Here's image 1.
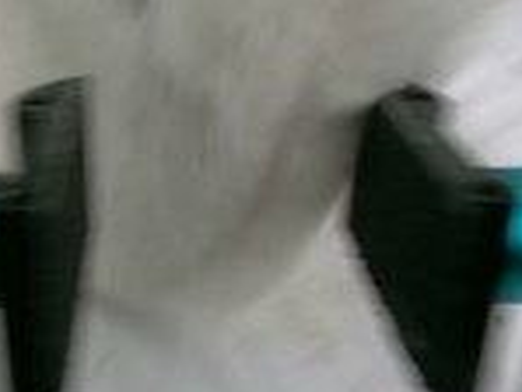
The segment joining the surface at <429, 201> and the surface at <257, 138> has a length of 26 mm.
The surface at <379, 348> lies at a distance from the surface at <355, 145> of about 59 mm.
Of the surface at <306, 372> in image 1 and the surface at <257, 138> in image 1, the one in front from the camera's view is the surface at <257, 138> in image 1.
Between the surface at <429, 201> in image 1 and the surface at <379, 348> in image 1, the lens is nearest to the surface at <429, 201> in image 1.
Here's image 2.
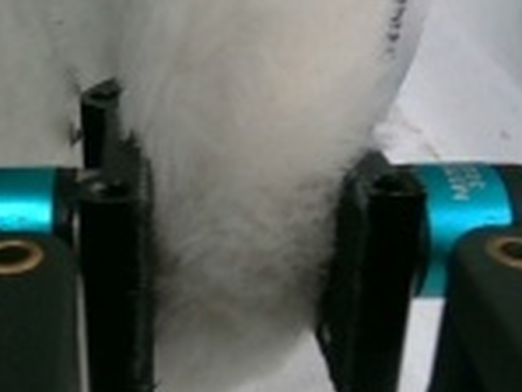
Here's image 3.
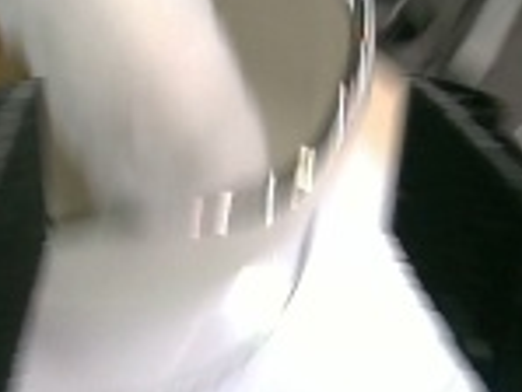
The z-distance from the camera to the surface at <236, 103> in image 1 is 105 mm.
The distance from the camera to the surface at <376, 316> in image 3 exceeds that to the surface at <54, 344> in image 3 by 76 mm.
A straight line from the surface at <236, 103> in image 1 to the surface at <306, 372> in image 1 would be 67 mm long.
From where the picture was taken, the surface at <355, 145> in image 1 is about 113 mm away.
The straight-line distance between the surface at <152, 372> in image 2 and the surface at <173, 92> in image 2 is 34 mm.
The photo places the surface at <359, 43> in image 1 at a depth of 103 mm.
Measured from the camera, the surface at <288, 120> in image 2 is 95 mm away.
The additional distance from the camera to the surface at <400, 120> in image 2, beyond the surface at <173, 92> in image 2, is 148 mm.
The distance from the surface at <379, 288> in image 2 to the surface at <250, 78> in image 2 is 29 mm.
